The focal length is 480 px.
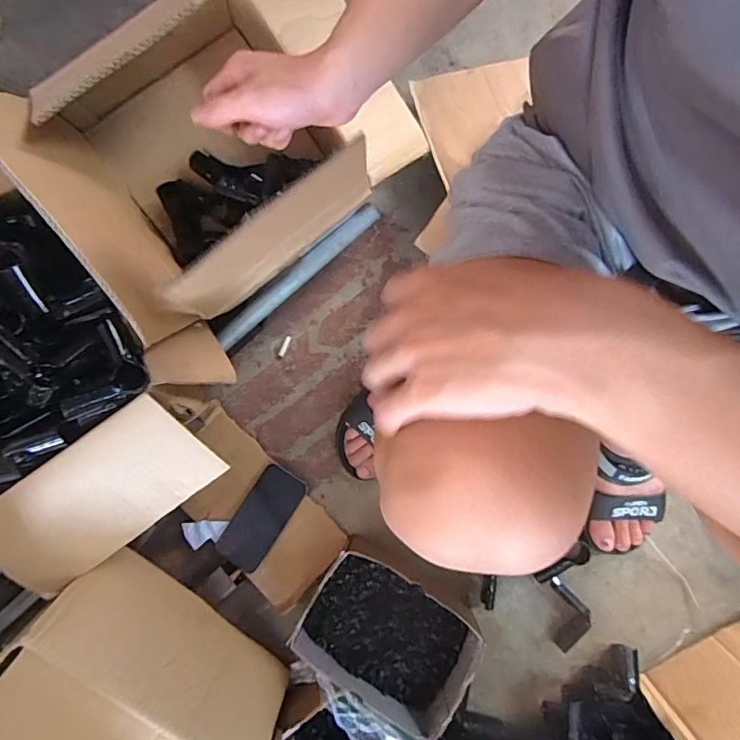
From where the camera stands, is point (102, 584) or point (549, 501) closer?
point (549, 501)

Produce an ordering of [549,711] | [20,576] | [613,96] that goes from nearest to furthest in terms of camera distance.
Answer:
[613,96] < [20,576] < [549,711]

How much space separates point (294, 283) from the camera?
0.685m

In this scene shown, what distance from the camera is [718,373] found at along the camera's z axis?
0.581 ft

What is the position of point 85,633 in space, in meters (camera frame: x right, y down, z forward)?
(-0.319, 0.295, 0.540)

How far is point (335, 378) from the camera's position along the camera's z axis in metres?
0.726

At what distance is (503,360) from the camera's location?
0.679 feet

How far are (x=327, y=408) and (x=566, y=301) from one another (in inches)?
21.74

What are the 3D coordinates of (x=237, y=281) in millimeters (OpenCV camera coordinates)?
(-162, -108, 588)

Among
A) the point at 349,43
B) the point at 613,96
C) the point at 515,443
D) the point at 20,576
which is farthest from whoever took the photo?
the point at 20,576

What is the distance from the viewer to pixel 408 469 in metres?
0.268

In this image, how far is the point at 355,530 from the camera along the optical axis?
2.268 feet

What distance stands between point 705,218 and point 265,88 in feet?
1.077

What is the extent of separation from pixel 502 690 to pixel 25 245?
81.7 centimetres

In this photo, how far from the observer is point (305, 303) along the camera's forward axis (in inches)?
29.74

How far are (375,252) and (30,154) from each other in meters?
0.440

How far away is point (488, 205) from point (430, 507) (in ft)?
0.837

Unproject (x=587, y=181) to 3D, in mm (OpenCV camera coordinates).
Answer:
(176, -152, 390)

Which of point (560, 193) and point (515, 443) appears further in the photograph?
point (560, 193)

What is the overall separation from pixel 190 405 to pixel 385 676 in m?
0.422

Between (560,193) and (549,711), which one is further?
(549,711)

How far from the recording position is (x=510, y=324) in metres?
0.203

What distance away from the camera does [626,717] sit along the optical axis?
0.611m
